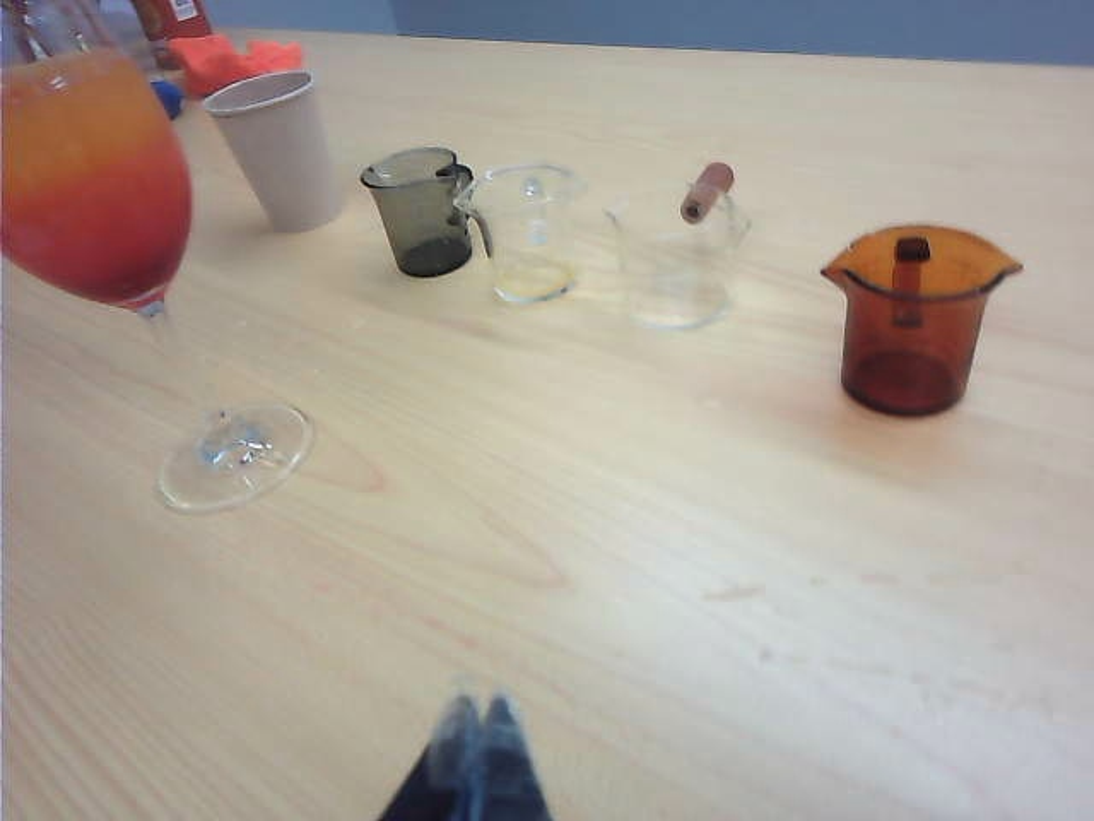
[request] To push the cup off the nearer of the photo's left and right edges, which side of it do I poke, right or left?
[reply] right
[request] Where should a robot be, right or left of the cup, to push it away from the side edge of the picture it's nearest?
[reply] left
